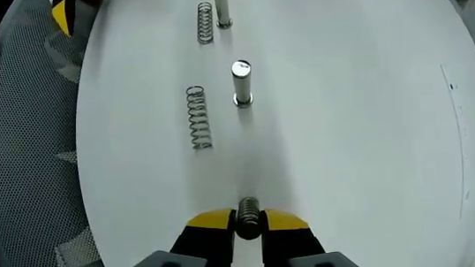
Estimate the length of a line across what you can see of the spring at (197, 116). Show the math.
Physical size ≈ 5.6 cm
Edges: (193, 85), (202, 148)
Size in pixels = √((202 - 193)² + (148 - 85)²) = 64 px
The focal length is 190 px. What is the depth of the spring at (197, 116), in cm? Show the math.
Distance from the camera = focal length · physical size / size in pixels = 190 · 5.6 / 64 = 16.6 cm
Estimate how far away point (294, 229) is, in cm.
8.1
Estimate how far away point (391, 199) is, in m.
0.140
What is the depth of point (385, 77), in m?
0.163
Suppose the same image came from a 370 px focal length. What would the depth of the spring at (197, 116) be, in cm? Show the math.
Distance from the camera = focal length · physical size / size in pixels = 370 · 5.6 / 64 = 32.4 cm
